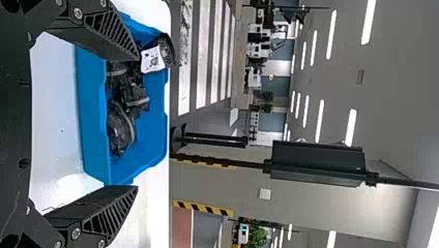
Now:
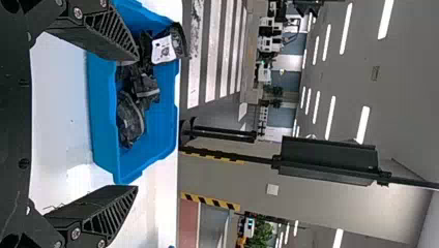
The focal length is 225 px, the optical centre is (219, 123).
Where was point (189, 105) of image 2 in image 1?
[180, 112]
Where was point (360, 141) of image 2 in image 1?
[349, 143]
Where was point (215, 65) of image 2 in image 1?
[205, 72]
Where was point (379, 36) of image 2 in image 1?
[362, 42]
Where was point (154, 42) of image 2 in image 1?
[143, 53]
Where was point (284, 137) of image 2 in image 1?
[274, 142]
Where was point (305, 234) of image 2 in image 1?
[300, 237]
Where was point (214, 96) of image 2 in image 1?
[205, 102]
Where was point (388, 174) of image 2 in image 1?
[376, 174]
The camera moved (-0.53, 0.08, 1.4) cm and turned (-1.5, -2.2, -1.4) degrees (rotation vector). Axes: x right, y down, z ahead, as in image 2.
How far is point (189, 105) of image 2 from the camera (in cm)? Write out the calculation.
Same point in image 1: (180, 112)
Lens distortion: small
With the camera's turn undone = (180, 112) rotated by (1.5, 2.2, 1.4) degrees = (189, 105)
Disparity in x = 189 − 189 = 0 px, too small to triangulate
Estimated depth ≈ 294.1 cm
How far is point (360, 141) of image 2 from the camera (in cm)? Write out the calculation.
Same point in image 1: (349, 143)
Lens distortion: small
With the camera's turn undone = (349, 143) rotated by (1.5, 2.2, 1.4) degrees = (360, 141)
Disparity in x = 360 − 360 = 0 px, too small to triangulate
Estimated depth ≈ 405.0 cm
